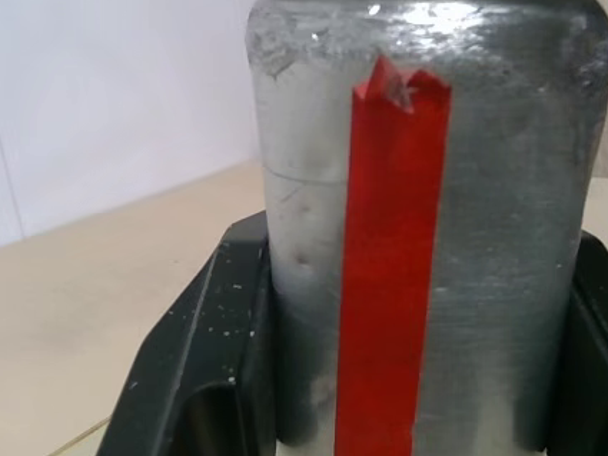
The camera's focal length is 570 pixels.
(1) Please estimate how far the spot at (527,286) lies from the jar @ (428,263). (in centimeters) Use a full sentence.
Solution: As the crow flies, the spot at (527,286) to the jar @ (428,263) is 1.2 centimeters.
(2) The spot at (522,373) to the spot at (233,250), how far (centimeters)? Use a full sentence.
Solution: The distance of the spot at (522,373) from the spot at (233,250) is about 3.9 centimeters.
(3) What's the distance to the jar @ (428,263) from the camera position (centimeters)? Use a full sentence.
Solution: The camera is separated from the jar @ (428,263) by 6.0 centimeters.
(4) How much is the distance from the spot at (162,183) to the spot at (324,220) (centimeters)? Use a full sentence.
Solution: The spot at (162,183) and the spot at (324,220) sit about 72.2 centimeters from each other.
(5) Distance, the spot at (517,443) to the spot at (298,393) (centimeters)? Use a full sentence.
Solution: A straight line from the spot at (517,443) to the spot at (298,393) would be 2.9 centimeters long.
